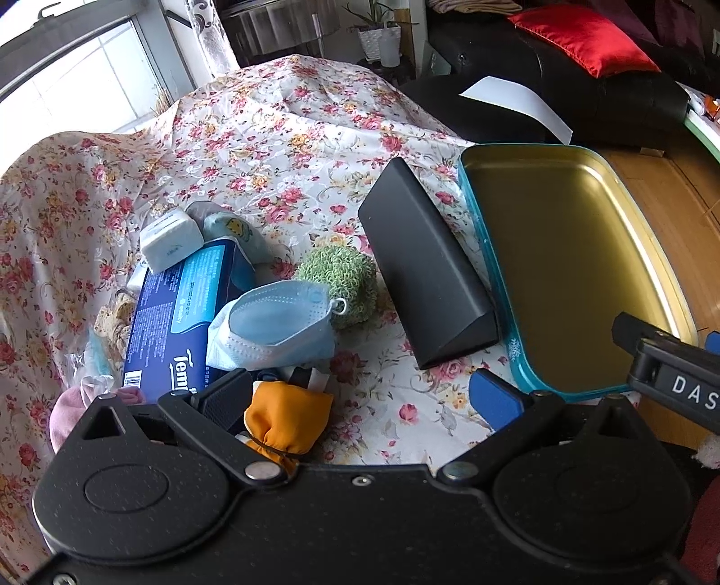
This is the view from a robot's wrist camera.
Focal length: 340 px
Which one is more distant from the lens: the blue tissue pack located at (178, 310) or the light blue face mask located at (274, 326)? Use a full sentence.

Of the two, the blue tissue pack located at (178, 310) and the light blue face mask located at (274, 326), the farther is the blue tissue pack.

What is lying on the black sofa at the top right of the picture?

It is a shiny red cushion.

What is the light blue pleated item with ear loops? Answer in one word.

Mask

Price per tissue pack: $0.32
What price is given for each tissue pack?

$0.32 per pack

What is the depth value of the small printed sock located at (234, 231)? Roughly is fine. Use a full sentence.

The small printed sock located at (234, 231) appears at a camera distance of 26 cm.

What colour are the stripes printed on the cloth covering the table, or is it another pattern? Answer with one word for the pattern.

Floral

